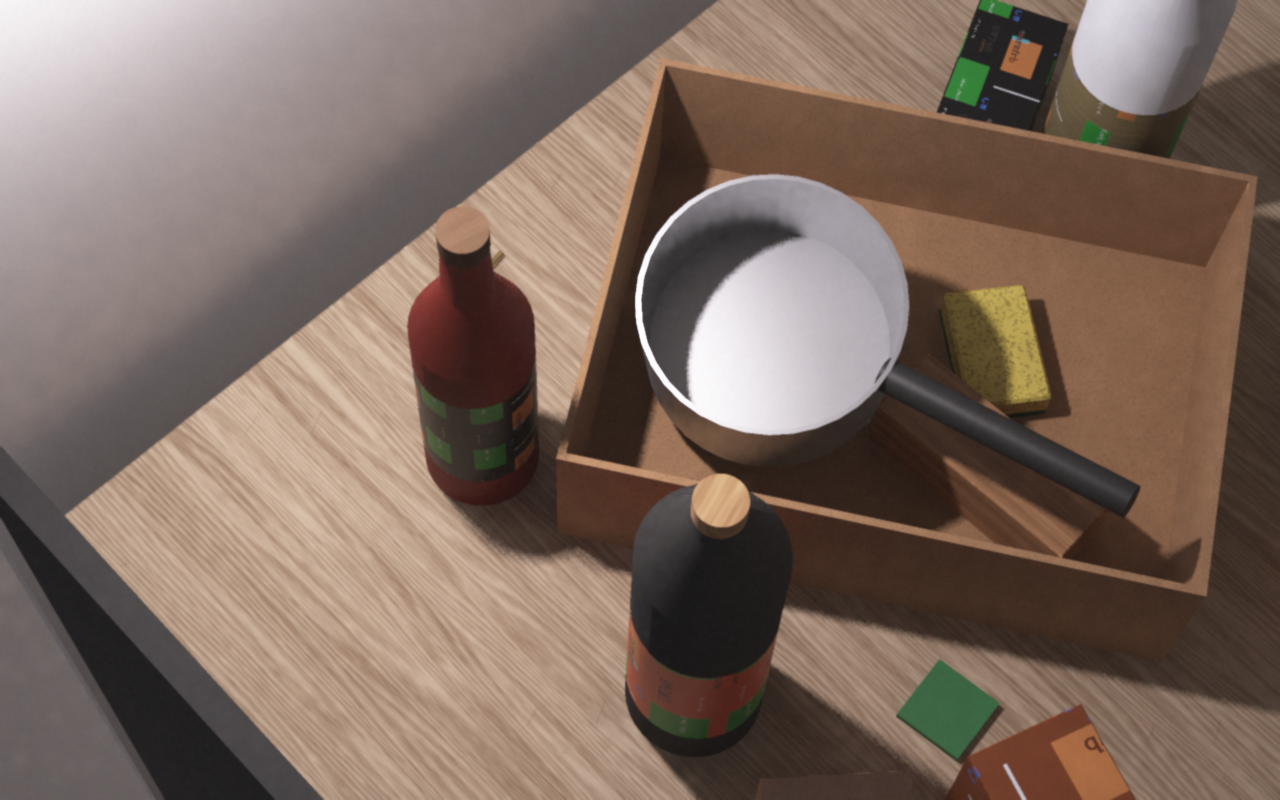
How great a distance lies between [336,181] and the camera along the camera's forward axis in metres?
1.590

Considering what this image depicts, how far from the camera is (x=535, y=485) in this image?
1541mm

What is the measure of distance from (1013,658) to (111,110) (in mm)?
659

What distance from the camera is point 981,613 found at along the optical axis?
1.491 m

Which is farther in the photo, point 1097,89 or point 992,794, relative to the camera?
point 1097,89

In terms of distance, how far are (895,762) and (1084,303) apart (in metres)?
0.359

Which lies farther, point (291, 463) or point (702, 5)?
point (702, 5)

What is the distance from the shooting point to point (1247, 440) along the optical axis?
1.568 meters

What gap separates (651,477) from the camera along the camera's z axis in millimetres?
1414

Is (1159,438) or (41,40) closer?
(41,40)

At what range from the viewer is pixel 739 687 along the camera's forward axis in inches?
53.33

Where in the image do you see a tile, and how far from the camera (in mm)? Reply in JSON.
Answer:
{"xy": [947, 710], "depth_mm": 1474}

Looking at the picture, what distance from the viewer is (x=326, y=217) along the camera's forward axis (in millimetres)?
1617

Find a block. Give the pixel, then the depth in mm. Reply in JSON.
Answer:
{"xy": [984, 477], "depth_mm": 1491}

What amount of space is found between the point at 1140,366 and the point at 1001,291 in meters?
0.109

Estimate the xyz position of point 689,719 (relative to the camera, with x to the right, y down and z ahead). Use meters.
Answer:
(0.030, 0.192, 1.394)

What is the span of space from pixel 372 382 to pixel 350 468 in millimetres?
65

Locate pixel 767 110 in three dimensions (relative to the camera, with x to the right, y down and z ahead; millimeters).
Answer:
(86, -195, 1565)

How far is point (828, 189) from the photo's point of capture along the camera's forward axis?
1462 millimetres
